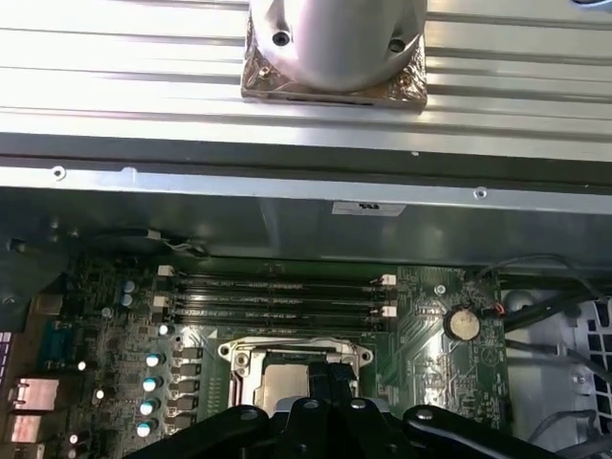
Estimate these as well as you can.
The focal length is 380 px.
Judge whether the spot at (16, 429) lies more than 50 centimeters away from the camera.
No.
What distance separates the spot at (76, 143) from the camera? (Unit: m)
About 0.125 meters.
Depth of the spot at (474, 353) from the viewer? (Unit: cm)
About 25.9 centimeters.
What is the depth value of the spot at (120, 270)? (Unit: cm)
About 26.7 centimeters.
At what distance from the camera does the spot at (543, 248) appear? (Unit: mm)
About 218 millimeters.
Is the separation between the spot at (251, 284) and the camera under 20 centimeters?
No.
